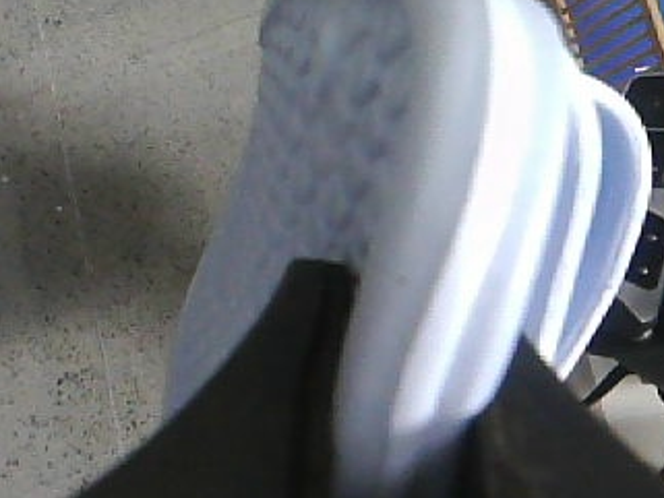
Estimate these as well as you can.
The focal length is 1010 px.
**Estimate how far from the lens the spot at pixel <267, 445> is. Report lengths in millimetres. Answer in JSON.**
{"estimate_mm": 77}

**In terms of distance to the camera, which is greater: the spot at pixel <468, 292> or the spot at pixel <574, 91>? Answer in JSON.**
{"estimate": "spot at pixel <574, 91>"}

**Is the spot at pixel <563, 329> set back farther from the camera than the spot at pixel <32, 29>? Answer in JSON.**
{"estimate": false}

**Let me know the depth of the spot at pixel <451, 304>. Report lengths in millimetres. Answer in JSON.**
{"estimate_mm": 91}

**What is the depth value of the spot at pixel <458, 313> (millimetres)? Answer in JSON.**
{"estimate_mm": 91}

